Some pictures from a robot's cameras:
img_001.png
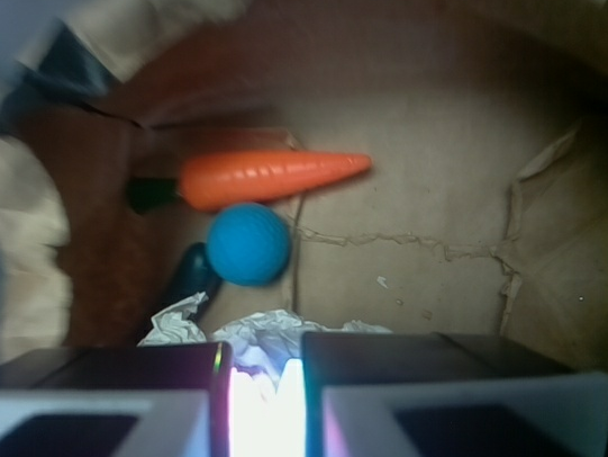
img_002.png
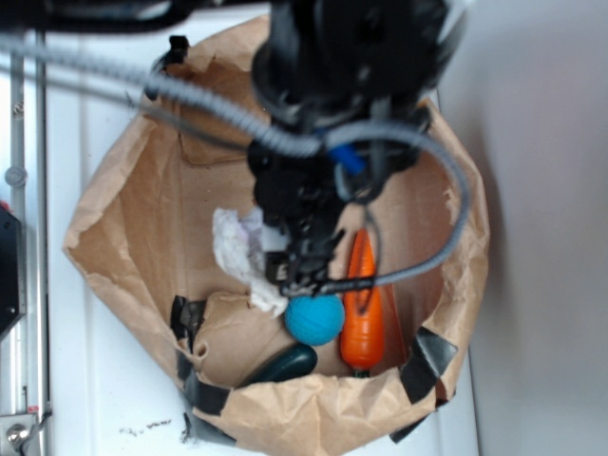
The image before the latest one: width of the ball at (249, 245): 4.0 cm
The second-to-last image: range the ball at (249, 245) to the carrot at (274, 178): 3.5 cm
